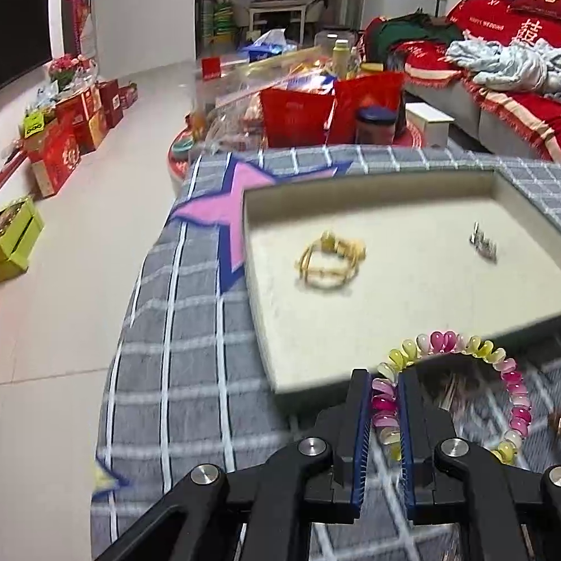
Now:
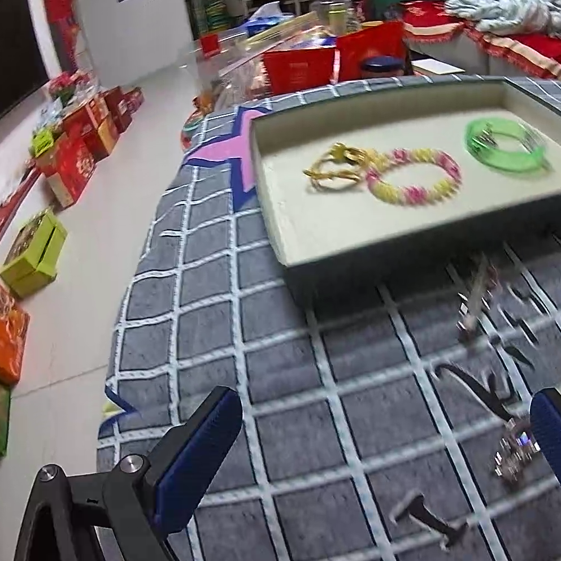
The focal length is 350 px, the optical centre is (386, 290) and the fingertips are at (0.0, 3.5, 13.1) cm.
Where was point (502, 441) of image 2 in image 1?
[450, 544]
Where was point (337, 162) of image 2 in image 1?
[327, 254]
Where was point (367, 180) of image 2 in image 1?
[354, 280]
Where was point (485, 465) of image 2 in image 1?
out of view
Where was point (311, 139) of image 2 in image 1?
[302, 215]
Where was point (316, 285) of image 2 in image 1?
[299, 399]
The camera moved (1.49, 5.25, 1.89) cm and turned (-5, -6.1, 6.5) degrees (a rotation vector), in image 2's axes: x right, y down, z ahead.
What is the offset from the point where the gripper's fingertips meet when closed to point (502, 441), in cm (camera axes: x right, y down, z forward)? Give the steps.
Match in image 1: (450, 544)
Lens distortion: too large to triangulate
Depth by eye ≈ 14.2 cm
Right of the camera ≈ 5.3 cm
Down from the camera ≈ 6.9 cm
From the fingertips = (right, down, depth) - fingertips = (5.3, 6.9, 14.2) - (0.0, 3.5, 13.1) = (5.3, 3.4, 1.1) cm
Between the fingers? no
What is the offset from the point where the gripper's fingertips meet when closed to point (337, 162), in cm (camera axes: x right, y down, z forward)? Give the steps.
Match in image 1: (327, 254)
Lens distortion: too large to triangulate
Depth by eye ≈ 27.8 cm
Right of the camera ≈ -4.1 cm
Down from the camera ≈ -10.8 cm
From the fingertips = (right, down, depth) - fingertips = (-4.1, -10.8, 27.8) - (0.0, 3.5, 13.1) = (-4.1, -14.3, 14.7) cm
Between the fingers? no
